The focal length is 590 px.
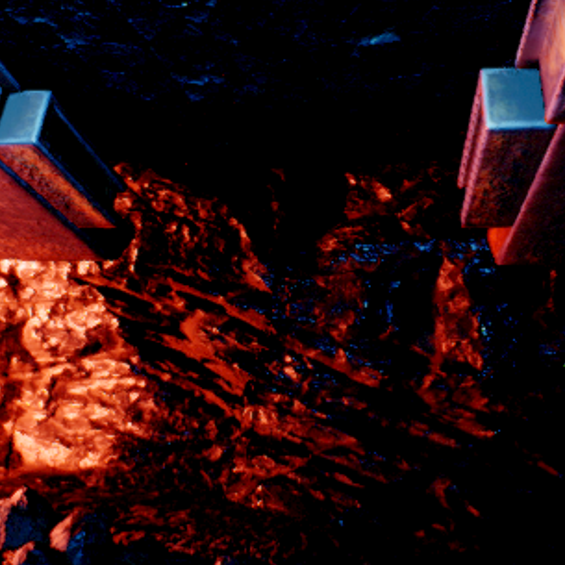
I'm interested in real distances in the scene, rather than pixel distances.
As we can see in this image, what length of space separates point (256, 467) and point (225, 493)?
10.2 inches

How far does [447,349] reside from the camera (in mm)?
4025

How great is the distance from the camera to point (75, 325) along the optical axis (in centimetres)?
458

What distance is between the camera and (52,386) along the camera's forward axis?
4.68 meters

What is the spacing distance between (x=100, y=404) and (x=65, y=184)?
2.78m

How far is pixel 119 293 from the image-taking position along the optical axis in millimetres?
4519

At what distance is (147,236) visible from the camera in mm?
4246

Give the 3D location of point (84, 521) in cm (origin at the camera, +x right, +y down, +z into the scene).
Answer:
(-84, 99, 265)

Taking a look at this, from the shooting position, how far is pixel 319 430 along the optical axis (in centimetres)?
402

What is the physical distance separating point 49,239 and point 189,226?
164cm

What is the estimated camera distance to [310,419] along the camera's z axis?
4050mm

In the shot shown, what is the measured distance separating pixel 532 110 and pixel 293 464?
2850 mm

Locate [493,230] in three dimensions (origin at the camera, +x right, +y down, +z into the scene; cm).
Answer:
(93, -24, 262)

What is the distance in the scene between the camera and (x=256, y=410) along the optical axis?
4.22 metres

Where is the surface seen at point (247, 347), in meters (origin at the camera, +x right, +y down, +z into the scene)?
(-0.25, 0.44, 4.32)

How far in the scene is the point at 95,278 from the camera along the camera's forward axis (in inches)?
174

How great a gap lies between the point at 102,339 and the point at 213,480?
1311 mm

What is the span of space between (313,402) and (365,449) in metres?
0.46
